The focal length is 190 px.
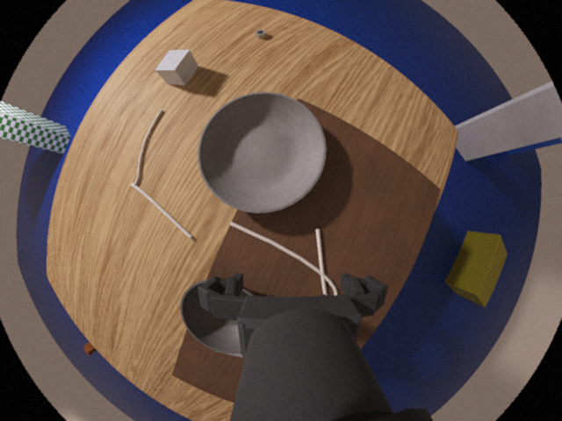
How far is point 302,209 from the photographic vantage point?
0.251 m

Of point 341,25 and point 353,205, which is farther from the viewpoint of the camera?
point 341,25

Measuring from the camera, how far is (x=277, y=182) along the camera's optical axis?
0.245 metres

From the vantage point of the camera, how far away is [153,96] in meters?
0.248

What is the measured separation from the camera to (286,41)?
0.822ft

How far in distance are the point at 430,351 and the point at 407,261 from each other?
185.4 centimetres

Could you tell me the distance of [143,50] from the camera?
0.246 meters

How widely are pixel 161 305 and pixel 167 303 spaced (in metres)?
0.017

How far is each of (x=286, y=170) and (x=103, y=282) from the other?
1.446 ft

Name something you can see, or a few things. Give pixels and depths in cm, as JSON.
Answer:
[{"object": "bowl", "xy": [262, 152], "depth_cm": 24.6}, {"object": "cube", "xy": [177, 67], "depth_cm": 20.3}, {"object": "nut", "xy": [260, 33], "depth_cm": 24.8}]

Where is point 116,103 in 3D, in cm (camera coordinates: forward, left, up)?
(24.7, 36.0, 23.3)

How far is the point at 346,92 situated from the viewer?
0.252 metres

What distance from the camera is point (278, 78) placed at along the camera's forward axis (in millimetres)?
251

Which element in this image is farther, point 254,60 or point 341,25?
point 341,25

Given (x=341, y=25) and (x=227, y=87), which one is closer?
(x=227, y=87)

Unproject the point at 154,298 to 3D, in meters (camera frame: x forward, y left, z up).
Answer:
(0.251, 0.221, -0.155)

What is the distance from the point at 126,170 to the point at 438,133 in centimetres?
59.5

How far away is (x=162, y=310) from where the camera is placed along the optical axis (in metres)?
0.251
